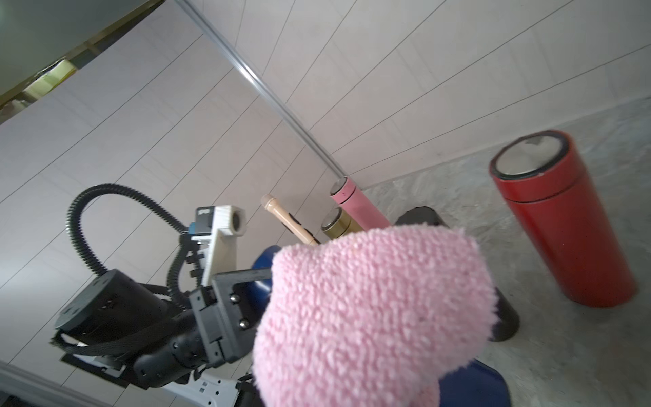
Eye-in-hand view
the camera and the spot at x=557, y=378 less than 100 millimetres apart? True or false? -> False
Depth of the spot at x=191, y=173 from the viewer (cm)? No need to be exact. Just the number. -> 79
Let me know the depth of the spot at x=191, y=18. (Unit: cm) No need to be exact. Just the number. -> 82
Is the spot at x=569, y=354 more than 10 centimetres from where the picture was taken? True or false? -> True
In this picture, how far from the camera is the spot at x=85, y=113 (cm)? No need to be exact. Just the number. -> 67
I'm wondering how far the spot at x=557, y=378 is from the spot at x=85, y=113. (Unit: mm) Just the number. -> 1139
